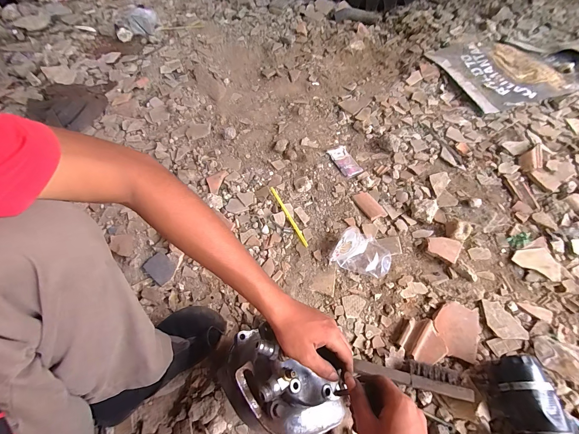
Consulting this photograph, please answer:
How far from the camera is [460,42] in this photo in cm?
108.5

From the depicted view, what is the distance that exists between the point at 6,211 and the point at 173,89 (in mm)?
985

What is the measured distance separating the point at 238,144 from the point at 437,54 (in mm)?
890

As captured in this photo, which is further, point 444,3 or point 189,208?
point 444,3

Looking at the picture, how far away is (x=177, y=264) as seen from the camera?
66.2 centimetres

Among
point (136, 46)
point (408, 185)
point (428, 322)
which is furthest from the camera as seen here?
point (136, 46)

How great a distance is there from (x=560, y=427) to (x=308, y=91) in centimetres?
104.5

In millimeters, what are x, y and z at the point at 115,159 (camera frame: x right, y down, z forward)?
(-178, -59, 273)

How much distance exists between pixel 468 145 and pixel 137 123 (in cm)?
109.4

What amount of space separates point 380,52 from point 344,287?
102.9 centimetres

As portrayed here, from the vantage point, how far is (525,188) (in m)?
0.726

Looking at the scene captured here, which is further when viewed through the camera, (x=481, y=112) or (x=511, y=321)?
(x=481, y=112)

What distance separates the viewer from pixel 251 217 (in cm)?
70.6

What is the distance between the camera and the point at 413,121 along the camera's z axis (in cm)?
89.2

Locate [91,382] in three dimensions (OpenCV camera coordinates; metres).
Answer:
(-0.237, 0.199, 0.319)

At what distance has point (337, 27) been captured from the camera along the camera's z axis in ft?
3.959

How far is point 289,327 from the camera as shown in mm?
350

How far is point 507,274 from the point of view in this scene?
619 mm

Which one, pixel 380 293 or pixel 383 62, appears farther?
pixel 383 62

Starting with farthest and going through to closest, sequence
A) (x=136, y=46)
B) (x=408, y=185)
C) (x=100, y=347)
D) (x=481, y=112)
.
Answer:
1. (x=136, y=46)
2. (x=481, y=112)
3. (x=408, y=185)
4. (x=100, y=347)

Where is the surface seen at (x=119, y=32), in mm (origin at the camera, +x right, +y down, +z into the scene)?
(-784, -852, 1228)

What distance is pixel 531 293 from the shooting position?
1.968ft

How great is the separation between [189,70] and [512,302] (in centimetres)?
128.2
